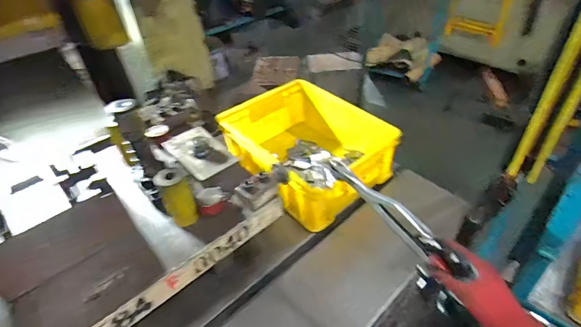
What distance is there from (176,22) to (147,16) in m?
0.072

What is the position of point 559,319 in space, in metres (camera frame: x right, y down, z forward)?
(0.634, 0.365, 0.786)

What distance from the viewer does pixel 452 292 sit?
391 mm

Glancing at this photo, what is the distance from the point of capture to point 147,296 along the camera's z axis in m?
0.512

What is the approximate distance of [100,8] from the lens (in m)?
0.361

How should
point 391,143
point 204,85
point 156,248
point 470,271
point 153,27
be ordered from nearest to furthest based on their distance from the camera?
point 470,271 → point 156,248 → point 391,143 → point 153,27 → point 204,85

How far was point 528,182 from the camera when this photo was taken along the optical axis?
69.2 centimetres

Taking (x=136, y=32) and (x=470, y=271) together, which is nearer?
(x=470, y=271)

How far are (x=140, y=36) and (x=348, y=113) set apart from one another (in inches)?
22.49

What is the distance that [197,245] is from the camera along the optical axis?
55.4 centimetres

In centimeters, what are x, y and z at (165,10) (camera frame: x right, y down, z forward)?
(-31.1, -38.6, 88.7)

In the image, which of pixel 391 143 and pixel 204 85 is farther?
pixel 204 85

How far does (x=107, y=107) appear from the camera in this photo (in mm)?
536

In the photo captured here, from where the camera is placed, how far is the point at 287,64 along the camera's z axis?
221.0 centimetres

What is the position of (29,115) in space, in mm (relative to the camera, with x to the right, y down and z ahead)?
(-785, -147, 1109)

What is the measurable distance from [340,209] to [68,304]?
0.471 meters

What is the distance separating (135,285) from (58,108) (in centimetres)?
86.5

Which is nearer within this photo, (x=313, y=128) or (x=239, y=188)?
(x=239, y=188)

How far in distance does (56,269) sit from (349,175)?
1.359ft

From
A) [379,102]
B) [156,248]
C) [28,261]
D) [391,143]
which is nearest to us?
[28,261]

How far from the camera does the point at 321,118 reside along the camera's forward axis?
0.948 m

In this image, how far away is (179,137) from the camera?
28.54 inches

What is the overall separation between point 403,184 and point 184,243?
489 millimetres
